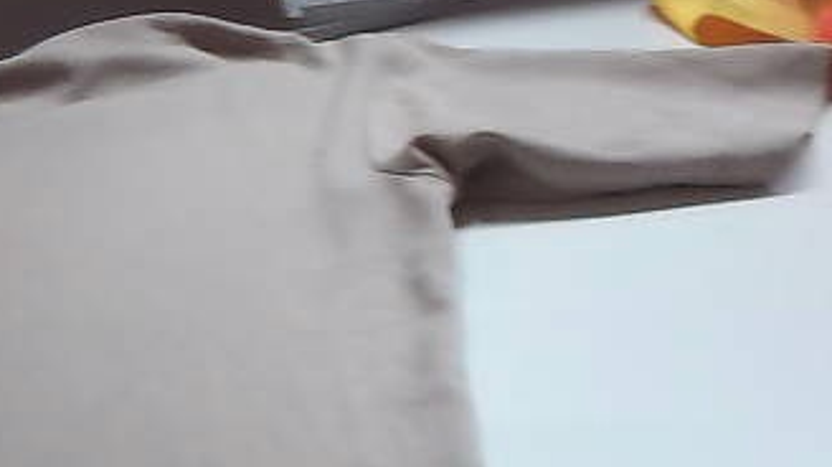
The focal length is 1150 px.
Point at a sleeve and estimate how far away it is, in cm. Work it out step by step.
Position in the image: (627, 115)
Endpoints: (375, 121), (811, 130)
Size in pixels = sqrt((811 - 375)^2 + (130 - 121)^2) = 436 px
Actual size ≈ 20.6 cm
Distance from the camera = focal length * actual size / size in pixels = 1150 * 20.6 / 436 = 54.3 cm
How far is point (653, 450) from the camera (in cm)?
34.4
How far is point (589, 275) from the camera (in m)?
0.435
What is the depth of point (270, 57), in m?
0.671
